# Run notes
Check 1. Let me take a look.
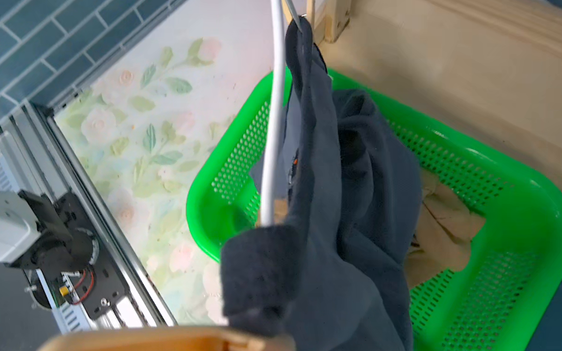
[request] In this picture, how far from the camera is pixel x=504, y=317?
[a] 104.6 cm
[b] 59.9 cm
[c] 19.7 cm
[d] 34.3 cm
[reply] d
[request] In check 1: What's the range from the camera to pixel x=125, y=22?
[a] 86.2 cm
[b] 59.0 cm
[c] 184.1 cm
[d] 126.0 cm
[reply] b
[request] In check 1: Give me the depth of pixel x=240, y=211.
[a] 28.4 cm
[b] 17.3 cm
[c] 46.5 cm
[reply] c
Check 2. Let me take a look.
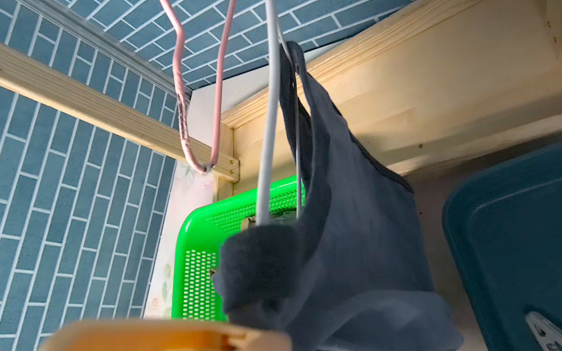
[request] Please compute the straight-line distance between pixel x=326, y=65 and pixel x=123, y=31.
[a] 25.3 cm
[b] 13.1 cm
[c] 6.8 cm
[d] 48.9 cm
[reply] d
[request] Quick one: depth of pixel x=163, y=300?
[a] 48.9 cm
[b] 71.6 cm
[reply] b
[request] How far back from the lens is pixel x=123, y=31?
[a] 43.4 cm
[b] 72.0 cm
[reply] b
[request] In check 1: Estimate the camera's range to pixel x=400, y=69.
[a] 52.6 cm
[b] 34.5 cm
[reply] a
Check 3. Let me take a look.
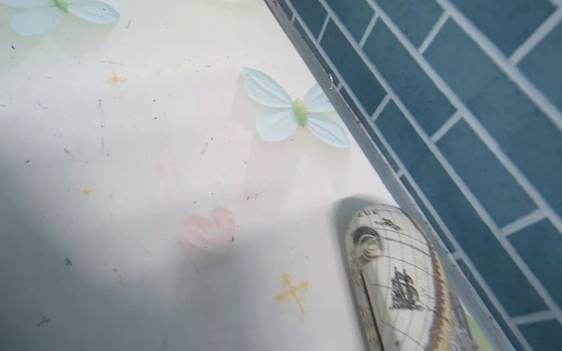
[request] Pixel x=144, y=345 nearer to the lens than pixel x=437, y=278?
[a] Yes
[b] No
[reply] a
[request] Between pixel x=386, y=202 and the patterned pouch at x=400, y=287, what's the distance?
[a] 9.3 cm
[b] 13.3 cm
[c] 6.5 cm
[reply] a
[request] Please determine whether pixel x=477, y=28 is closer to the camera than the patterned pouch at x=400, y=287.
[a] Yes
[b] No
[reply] b
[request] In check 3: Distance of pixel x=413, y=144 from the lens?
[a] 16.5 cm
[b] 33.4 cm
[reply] b
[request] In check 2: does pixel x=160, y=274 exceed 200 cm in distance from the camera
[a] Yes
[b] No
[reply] b
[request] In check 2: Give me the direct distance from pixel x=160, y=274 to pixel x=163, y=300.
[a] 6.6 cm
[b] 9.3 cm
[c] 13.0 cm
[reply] a
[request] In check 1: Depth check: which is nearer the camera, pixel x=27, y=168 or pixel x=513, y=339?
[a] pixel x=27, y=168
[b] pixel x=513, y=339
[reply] b
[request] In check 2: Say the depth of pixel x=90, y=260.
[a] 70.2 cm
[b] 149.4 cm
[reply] a
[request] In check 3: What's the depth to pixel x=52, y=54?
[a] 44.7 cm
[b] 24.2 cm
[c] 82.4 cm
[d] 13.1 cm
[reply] b
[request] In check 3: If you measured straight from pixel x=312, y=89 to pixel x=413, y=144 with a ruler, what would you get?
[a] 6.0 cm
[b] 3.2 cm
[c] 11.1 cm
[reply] c
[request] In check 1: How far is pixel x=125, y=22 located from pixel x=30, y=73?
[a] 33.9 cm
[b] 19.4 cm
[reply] b
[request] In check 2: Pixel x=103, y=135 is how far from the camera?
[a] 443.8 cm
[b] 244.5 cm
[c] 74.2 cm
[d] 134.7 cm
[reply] c
